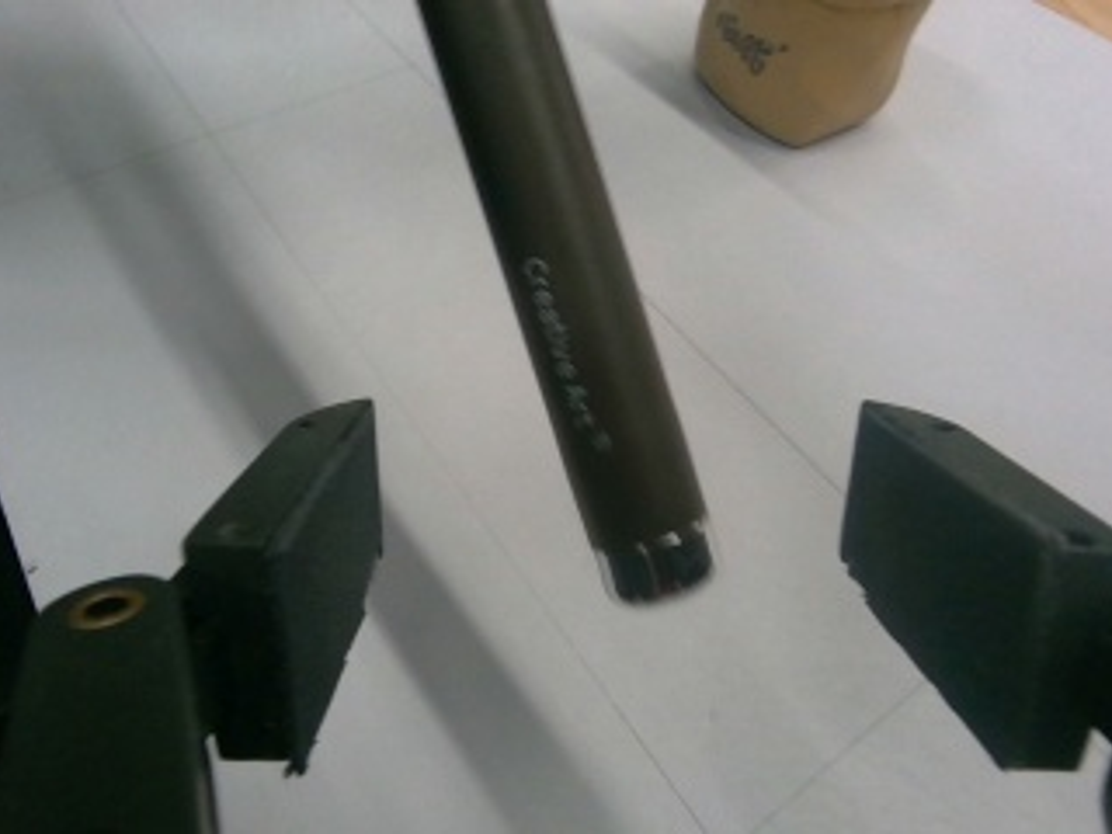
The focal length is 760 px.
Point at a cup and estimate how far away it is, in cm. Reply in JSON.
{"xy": [807, 60], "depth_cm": 27.8}
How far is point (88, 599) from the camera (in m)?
0.067
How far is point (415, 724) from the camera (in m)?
0.183
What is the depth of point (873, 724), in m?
0.186
